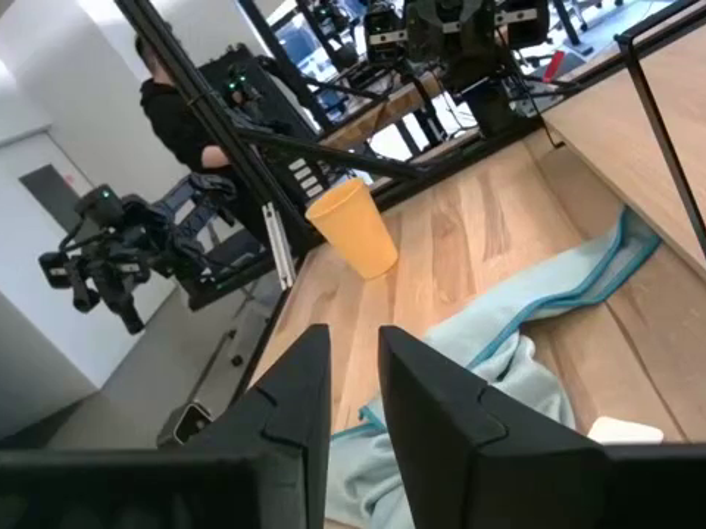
Operator: I'd like the distance from the camera to the spot at pixel (564, 124). (Unit: inches) A rough figure will do.
Robot: 20 inches.
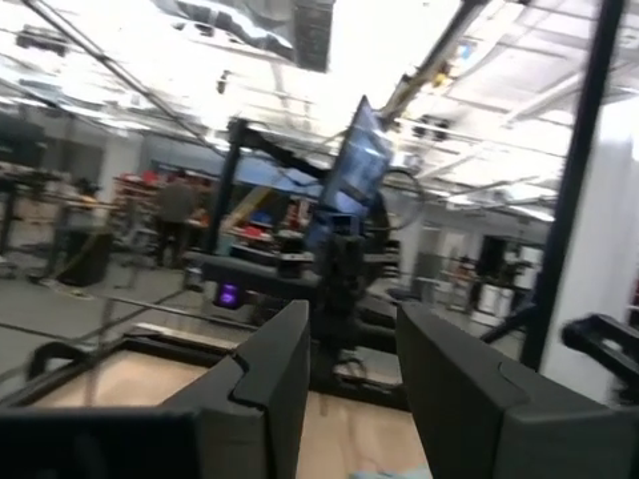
Operator: I'd like the distance from the camera to the spot at pixel (525, 149). (Unit: inches) A rough figure will do.
Robot: 198 inches.
